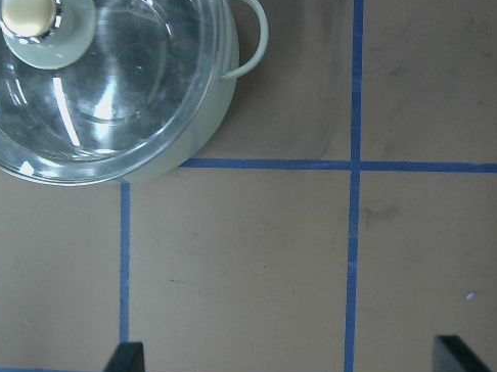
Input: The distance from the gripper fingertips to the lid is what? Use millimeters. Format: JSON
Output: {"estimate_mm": 268}
